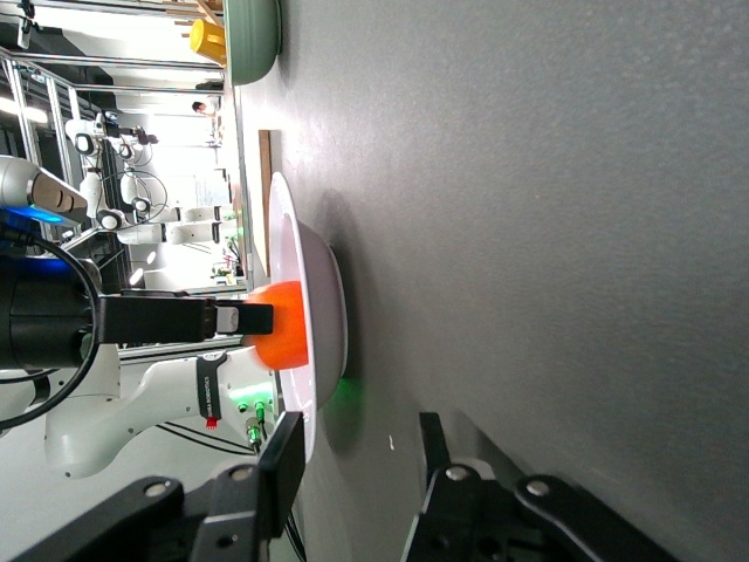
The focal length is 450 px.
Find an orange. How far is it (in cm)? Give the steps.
Pixel: (282, 334)
Opposite edges: (271, 283), (279, 369)
Apparent size = √((279 - 271)² + (369 - 283)²) = 86 px
Real size ≈ 6.9 cm
Distance = focal length × real size / apparent size = 450 × 6.9 / 86 = 36.1 cm
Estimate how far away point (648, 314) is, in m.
0.085
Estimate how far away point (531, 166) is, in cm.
11.4
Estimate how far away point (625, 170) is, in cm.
8.7
